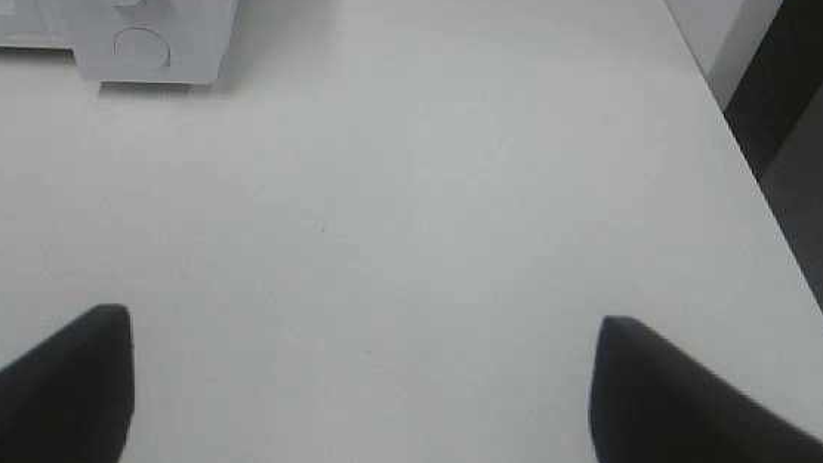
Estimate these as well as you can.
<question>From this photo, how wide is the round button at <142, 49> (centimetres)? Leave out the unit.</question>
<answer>3.5</answer>
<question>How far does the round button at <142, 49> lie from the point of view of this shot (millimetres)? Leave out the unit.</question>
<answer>494</answer>
